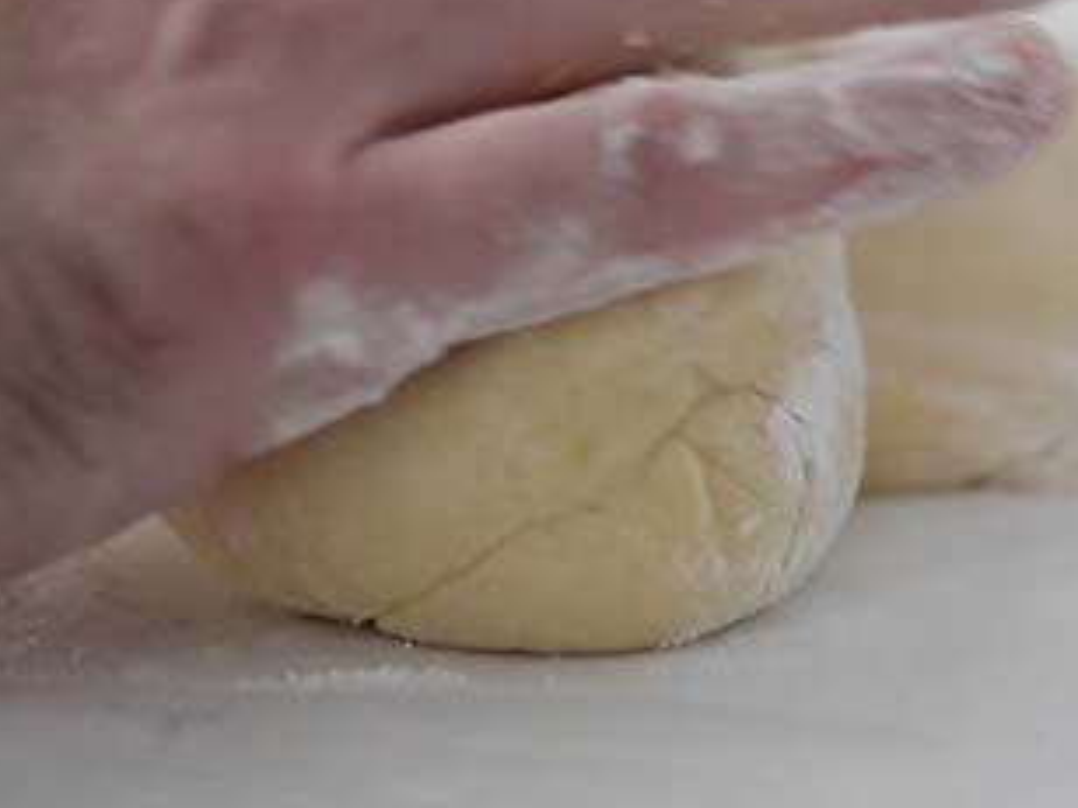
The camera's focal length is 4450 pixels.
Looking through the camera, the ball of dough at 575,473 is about 16.6 in away.
